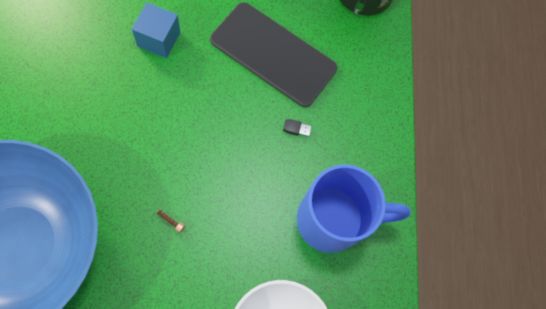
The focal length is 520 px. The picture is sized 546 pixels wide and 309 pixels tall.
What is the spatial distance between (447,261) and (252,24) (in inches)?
35.62

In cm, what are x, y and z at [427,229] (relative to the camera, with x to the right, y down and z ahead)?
(39.2, 19.1, 130.8)

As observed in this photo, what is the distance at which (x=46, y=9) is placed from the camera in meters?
0.629

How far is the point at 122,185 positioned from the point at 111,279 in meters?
0.101

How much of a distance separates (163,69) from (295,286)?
29.8 centimetres

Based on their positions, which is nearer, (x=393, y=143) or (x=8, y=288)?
(x=8, y=288)

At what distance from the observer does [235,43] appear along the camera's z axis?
2.060ft

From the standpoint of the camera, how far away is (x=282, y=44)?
2.077 feet

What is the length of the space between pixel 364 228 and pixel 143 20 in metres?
0.341

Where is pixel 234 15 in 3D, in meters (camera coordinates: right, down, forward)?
(-0.048, -0.173, 0.640)

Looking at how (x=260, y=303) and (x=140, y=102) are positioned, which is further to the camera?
(x=140, y=102)

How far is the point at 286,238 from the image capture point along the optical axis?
56.9 cm

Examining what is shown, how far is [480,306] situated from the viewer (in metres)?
1.260

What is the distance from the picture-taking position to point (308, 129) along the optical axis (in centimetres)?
60.3

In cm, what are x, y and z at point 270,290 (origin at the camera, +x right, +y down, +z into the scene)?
(-0.3, 14.0, 53.1)

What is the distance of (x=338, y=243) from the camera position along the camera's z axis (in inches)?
19.67

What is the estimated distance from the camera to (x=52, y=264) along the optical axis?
21.08 inches

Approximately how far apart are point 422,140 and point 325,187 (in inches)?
34.56

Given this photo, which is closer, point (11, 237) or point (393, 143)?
point (11, 237)

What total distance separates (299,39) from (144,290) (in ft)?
1.127

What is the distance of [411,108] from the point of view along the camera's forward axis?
63.0cm
